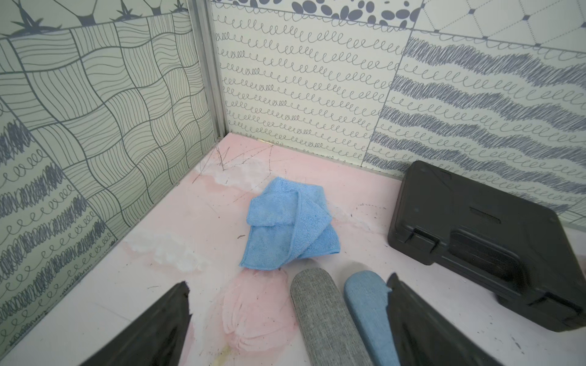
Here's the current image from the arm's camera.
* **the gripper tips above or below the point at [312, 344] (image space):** above
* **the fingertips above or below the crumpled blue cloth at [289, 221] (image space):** below
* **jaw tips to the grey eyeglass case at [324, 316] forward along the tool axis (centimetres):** 8.9
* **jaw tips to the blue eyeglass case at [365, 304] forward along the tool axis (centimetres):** 10.3
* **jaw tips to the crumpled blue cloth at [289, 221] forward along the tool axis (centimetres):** 21.5
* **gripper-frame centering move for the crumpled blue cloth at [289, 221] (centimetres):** 0.1 left, then 12.8 down
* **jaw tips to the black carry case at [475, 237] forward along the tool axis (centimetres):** 17.4
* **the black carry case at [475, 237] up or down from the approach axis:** down
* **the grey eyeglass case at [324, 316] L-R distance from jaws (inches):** 1.7 right
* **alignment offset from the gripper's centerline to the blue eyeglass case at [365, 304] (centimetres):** 9.7 right, then 16.4 down
